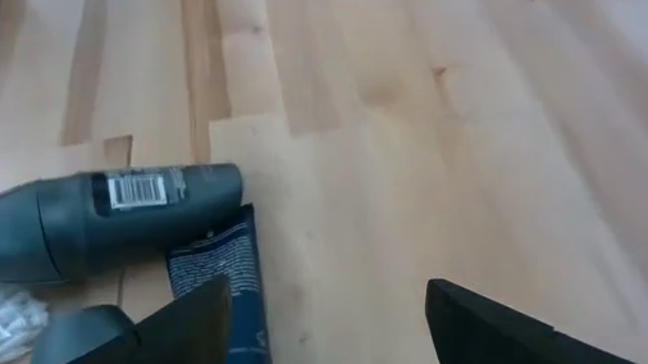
Operator: If this photo were flipped top-to-bottom, on which side of centre would the barcode label at <138, 190> be: right or left?
Robot: left
Operator: Hit the barcode label at <138, 190> sideways toward the nearest side edge of the frame. Which way is that, left or right?
Robot: left
